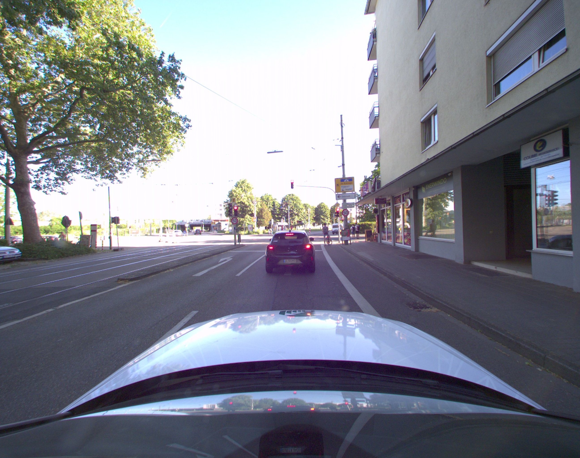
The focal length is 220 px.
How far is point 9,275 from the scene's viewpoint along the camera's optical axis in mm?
8062

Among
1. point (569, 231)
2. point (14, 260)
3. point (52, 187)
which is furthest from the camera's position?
point (52, 187)

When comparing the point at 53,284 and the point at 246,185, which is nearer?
the point at 53,284

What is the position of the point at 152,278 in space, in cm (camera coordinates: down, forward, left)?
(155, 675, 439)

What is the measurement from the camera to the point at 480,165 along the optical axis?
6989mm

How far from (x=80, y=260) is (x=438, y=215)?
19.3m

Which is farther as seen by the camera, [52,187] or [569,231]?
[52,187]

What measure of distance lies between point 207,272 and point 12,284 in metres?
5.41

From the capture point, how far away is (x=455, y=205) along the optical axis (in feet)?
24.0

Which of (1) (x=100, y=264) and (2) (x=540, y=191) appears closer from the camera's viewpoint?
(2) (x=540, y=191)

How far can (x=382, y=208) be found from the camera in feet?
53.0

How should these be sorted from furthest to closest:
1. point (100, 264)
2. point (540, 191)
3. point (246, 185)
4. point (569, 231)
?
point (246, 185)
point (100, 264)
point (540, 191)
point (569, 231)

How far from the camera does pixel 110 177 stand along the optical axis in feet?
70.4

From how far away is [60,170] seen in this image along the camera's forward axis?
16829 millimetres

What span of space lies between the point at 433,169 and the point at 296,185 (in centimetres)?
1438

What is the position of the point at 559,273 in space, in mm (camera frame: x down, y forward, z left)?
(910, 4391, -5363)

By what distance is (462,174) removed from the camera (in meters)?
7.03

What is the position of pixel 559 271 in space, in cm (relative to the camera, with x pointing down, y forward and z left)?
(86, 438, -535)

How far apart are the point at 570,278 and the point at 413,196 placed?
6953 millimetres

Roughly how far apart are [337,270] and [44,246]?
730 inches

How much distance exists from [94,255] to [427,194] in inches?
819

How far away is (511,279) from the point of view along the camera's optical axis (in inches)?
195

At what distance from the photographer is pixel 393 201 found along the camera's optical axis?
13.6 metres
